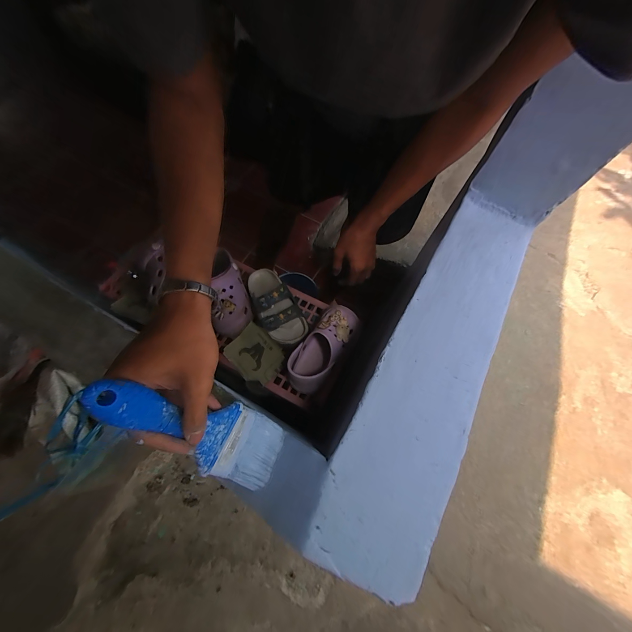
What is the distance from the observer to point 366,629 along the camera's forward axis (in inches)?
21.21

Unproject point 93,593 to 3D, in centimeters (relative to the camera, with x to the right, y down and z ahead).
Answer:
(-47.2, 58.8, 56.5)

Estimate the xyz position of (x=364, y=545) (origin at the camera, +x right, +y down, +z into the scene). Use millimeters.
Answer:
(48, 229, 266)

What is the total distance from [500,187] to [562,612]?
2.826ft

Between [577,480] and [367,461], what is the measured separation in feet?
2.42

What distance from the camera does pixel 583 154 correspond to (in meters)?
0.34

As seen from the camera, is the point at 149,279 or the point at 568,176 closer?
the point at 568,176

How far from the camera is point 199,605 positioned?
54.5 centimetres

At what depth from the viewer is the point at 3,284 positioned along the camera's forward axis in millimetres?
460

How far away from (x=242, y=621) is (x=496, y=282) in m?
0.80

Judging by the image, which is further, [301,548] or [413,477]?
[413,477]

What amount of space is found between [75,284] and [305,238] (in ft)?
3.48

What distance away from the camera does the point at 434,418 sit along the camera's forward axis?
1.018 ft

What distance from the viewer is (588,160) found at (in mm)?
337

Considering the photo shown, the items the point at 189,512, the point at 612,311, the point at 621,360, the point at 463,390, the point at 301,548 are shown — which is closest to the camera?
the point at 301,548

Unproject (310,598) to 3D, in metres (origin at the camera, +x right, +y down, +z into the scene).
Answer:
(-0.012, 0.590, 0.558)

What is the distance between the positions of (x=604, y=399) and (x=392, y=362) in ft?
2.88

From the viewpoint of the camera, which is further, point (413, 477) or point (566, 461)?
point (566, 461)

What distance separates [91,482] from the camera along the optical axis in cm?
59.9

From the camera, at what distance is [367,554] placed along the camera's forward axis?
0.26m

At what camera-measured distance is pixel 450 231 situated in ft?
1.42

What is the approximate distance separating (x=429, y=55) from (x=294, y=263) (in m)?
1.01

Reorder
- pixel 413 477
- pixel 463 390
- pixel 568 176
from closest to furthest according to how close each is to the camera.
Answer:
pixel 413 477 < pixel 463 390 < pixel 568 176
